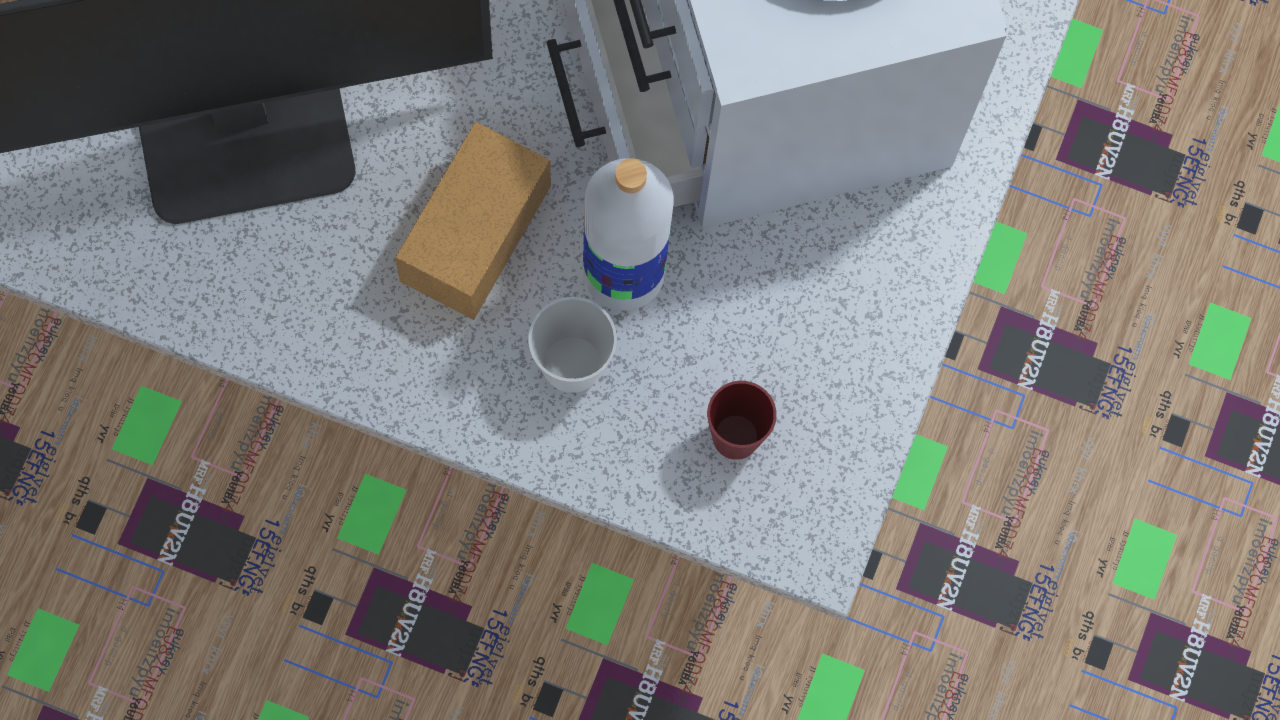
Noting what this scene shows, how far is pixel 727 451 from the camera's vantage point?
2.754 meters

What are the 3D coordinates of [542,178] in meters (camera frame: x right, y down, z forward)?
(-0.103, -0.191, 2.805)

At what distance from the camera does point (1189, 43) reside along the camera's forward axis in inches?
152.19

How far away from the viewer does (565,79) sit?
283.5cm

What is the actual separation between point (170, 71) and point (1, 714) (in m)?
1.233

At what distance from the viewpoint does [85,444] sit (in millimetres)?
3657

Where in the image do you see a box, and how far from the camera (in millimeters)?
(474,220), 2774 millimeters

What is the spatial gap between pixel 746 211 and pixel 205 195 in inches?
22.85

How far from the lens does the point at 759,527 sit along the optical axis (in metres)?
2.781

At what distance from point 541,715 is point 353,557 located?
1.101ft

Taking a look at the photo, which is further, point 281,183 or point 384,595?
point 384,595

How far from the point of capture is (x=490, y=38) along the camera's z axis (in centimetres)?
276.0

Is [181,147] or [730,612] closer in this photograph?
[181,147]

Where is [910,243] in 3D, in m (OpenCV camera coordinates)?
(0.292, -0.126, 2.871)

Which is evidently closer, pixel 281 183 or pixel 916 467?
pixel 281 183

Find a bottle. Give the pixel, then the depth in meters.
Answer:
(626, 233), 2.609 meters

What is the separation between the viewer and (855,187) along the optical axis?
9.431 feet

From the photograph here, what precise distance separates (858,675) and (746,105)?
1273 millimetres

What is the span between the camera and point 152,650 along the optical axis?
3582 mm
